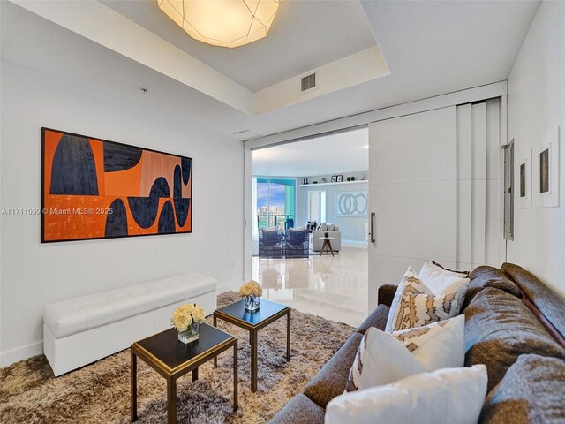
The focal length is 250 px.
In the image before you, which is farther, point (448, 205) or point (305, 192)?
point (305, 192)

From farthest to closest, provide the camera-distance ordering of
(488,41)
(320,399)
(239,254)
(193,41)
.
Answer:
(239,254) → (193,41) → (488,41) → (320,399)

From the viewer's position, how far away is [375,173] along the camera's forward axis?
2.93 metres

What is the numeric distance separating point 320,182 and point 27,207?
9.27 meters

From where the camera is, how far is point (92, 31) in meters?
1.71

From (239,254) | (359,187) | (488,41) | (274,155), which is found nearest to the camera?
(488,41)

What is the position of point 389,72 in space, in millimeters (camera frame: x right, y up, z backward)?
(926, 1200, -2135)

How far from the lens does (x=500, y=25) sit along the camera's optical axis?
5.20ft

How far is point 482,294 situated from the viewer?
4.07ft

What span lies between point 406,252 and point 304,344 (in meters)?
1.46

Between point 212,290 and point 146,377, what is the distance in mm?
1219

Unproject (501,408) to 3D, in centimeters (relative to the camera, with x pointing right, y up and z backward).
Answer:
(52, -47, -59)

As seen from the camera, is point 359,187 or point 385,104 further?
point 359,187

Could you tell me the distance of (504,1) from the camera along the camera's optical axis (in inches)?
55.4

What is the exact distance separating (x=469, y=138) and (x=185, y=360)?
306cm

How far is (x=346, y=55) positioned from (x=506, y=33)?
114 cm

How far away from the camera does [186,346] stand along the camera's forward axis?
1547mm

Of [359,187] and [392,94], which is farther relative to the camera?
[359,187]

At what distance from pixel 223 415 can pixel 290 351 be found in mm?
767

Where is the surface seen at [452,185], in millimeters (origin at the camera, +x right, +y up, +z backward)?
(1707, 262, -2484)

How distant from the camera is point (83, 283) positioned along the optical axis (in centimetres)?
244

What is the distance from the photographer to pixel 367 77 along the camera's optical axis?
7.32 ft

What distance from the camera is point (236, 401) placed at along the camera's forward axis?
5.25ft
